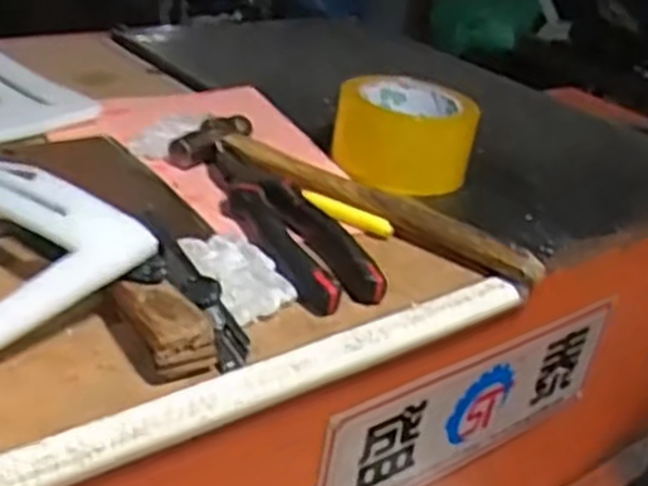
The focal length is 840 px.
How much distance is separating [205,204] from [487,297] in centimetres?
19.5

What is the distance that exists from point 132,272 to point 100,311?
0.03 meters

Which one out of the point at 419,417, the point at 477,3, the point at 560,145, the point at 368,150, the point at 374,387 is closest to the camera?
the point at 374,387

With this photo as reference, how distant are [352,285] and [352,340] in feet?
0.18

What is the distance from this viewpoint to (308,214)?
1.739 ft

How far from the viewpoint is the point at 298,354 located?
427mm

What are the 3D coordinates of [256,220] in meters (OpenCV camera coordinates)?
(-0.042, -0.014, 0.524)

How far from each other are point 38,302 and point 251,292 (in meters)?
0.11

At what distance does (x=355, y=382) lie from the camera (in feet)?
1.49

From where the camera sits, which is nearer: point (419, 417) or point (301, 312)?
point (301, 312)

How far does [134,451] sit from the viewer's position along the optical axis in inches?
14.20

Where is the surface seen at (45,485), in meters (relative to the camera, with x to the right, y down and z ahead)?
(-0.112, 0.097, 0.335)

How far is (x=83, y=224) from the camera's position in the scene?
1.436 ft

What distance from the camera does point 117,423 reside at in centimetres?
36.1

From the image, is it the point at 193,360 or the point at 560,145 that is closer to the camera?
the point at 193,360

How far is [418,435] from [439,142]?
8.73 inches

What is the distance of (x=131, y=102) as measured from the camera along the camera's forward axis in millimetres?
714

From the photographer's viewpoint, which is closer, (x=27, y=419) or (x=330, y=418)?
(x=27, y=419)

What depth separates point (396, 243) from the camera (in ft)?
1.77

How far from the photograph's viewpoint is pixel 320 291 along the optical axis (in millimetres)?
463

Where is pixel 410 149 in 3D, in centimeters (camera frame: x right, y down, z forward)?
(6.5, -7.0, 62.7)

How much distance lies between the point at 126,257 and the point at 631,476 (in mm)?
569

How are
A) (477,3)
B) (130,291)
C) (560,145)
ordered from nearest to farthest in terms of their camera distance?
(130,291) < (560,145) < (477,3)
